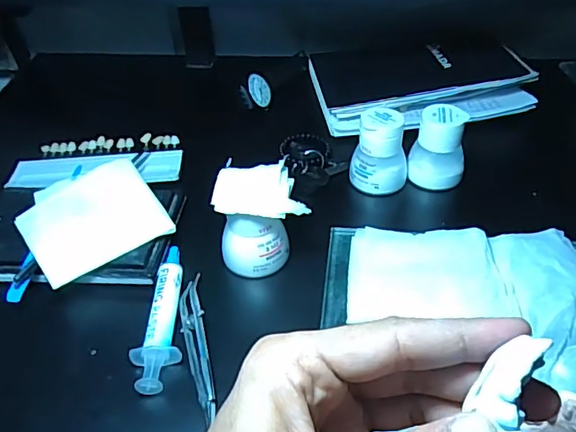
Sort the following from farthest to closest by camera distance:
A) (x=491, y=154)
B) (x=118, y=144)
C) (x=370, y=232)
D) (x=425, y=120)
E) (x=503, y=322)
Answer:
1. (x=491, y=154)
2. (x=118, y=144)
3. (x=425, y=120)
4. (x=370, y=232)
5. (x=503, y=322)

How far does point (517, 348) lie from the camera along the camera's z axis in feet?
0.55

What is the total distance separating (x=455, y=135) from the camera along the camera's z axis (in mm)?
428

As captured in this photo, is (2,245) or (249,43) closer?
(2,245)

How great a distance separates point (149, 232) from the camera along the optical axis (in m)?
0.39

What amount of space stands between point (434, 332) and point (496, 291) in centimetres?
18.6

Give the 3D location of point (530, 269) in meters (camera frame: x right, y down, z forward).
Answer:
(0.167, 0.037, 0.351)

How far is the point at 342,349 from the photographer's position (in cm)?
17.6

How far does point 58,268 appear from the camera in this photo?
1.208 ft

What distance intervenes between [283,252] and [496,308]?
0.15 m

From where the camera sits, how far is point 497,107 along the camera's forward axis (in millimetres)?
520

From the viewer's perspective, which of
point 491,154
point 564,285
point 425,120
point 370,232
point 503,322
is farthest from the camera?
point 491,154

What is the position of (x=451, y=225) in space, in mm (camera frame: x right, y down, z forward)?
(191, 11, 604)

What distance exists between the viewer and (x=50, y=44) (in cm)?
69.6

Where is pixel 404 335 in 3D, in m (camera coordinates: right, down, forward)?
(0.040, 0.041, 0.177)

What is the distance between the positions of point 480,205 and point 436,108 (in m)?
0.22

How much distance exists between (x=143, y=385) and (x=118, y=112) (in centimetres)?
50.7

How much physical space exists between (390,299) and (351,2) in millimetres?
422

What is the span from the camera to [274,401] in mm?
169

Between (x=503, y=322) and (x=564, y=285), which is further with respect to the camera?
(x=564, y=285)

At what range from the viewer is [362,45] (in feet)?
2.12

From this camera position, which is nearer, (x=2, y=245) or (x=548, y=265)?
(x=548, y=265)
